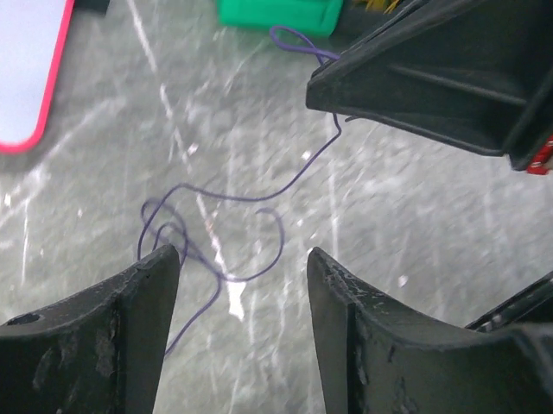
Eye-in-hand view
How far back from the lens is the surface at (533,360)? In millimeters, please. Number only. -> 34
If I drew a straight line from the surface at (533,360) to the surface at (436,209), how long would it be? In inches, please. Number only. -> 16.5
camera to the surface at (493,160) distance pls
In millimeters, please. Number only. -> 484
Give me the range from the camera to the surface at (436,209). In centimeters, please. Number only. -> 42.5
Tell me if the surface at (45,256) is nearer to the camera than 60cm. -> yes
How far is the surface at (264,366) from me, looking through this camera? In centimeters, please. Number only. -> 30.7
